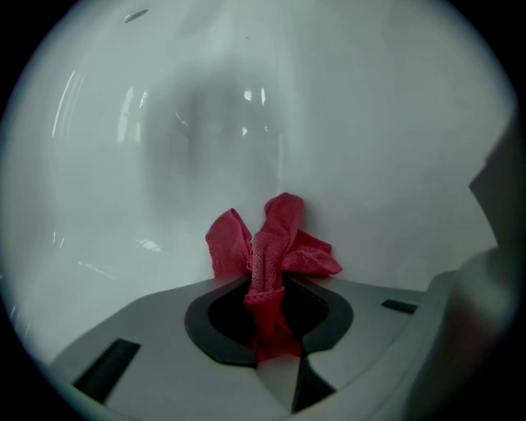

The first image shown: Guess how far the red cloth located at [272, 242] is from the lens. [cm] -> Roughly 9.6cm from the viewpoint.
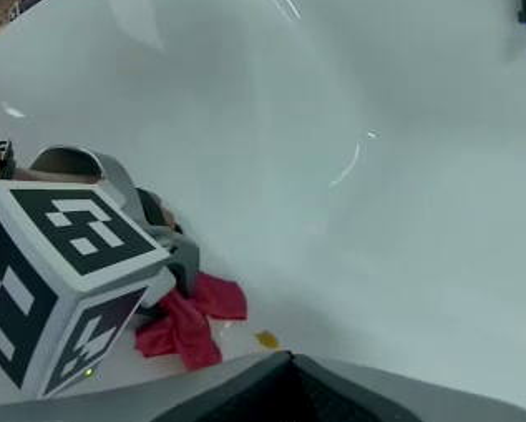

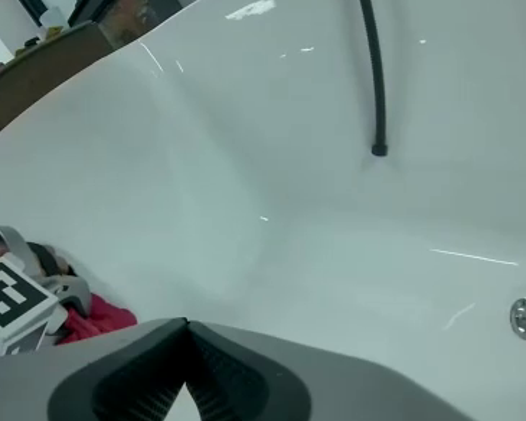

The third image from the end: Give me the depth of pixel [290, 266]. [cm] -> Estimated at 8.8cm.
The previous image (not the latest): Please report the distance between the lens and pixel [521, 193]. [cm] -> Roughly 18.8cm.
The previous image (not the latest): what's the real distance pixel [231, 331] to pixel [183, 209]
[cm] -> Straight line: 14.6cm.
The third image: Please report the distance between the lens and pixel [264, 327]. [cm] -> The camera is 35.6cm from pixel [264, 327].
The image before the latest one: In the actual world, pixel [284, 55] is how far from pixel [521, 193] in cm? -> 34.4cm
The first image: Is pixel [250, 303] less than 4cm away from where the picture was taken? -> no
